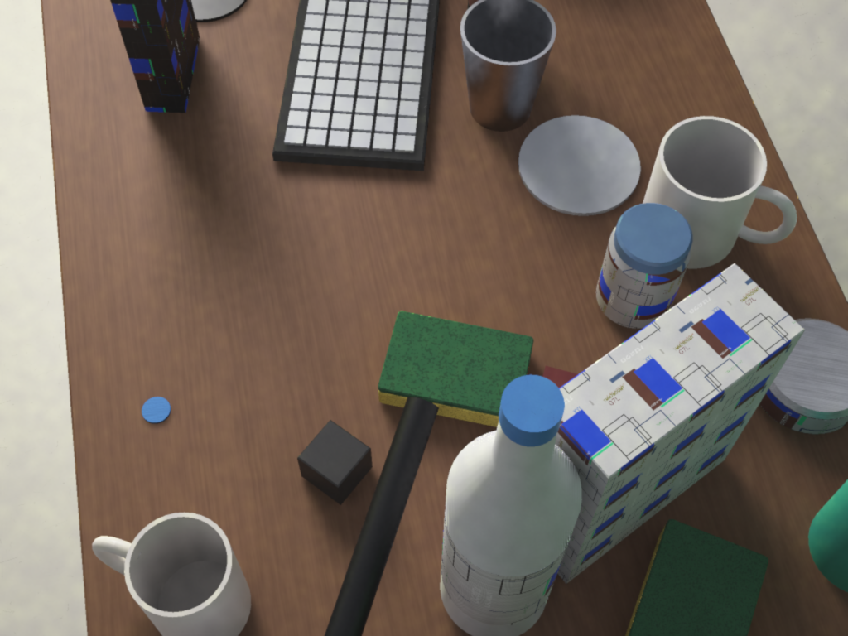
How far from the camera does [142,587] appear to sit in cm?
73.9

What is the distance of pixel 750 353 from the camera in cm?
66.1

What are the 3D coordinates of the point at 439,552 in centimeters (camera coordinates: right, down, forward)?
(1.1, 16.8, 80.8)

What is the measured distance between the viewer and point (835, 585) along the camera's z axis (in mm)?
797

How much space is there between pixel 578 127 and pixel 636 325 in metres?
0.205

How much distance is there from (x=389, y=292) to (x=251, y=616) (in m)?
0.277

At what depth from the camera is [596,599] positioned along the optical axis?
792mm

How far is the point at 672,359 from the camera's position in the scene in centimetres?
65.8

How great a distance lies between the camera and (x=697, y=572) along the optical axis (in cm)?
77.0

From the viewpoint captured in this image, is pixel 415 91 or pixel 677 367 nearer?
pixel 677 367

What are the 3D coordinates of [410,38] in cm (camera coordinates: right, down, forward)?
(-1.2, -25.4, 102.7)

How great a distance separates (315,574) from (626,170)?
433 mm

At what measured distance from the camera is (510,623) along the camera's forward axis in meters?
0.739

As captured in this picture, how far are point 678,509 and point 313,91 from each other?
0.476 meters

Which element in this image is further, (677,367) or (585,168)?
(585,168)

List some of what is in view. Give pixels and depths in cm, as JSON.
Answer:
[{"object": "jar", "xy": [643, 264], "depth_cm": 81.8}, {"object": "bottle", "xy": [509, 515], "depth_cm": 59.7}]

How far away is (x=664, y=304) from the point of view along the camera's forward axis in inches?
34.18
